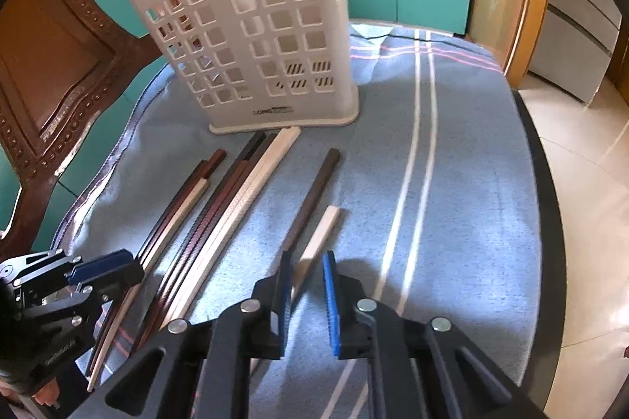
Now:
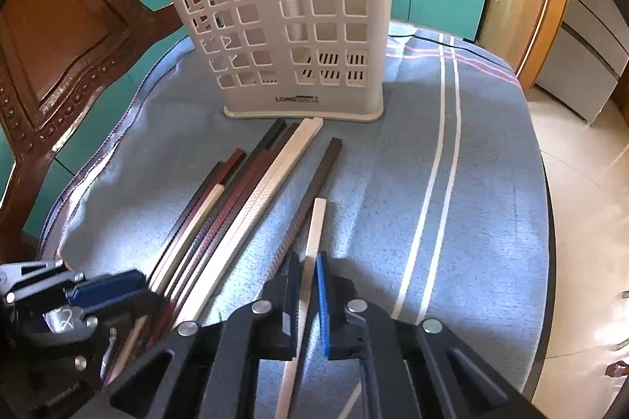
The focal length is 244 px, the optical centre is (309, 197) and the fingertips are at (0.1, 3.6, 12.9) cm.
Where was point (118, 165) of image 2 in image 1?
[116, 185]
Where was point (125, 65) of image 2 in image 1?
[116, 91]
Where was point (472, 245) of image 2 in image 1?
[452, 238]
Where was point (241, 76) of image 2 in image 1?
[219, 93]
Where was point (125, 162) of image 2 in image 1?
[122, 182]
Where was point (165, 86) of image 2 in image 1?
[155, 108]
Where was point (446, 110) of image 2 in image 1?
[421, 105]
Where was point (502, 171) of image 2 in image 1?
[481, 160]
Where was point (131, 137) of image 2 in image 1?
[126, 159]
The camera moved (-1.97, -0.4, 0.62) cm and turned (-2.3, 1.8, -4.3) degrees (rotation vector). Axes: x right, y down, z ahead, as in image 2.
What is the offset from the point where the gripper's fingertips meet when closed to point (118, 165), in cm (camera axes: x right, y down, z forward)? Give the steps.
Same point in image 1: (116, 185)
Lens distortion: too large to triangulate
Depth ≈ 17.9 cm
Right of the camera ≈ -18.3 cm
Down from the camera ≈ -3.1 cm
From the fingertips = (right, down, depth) − fingertips = (-18.3, -3.1, 17.9) − (0.1, 3.6, 12.9) = (-18.4, -6.7, 5.0) cm
Would the fingertips close on that exact spot? no
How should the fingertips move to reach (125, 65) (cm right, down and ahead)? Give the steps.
Same point in image 1: (116, 91)
Lens distortion: too large to triangulate
Depth ≈ 17.0 cm
Right of the camera ≈ -19.3 cm
Down from the camera ≈ -13.8 cm
From the fingertips = (right, down, depth) − fingertips = (-19.3, -13.8, 17.0) − (0.1, 3.6, 12.9) = (-19.4, -17.4, 4.1) cm
Would the fingertips close on that exact spot? no
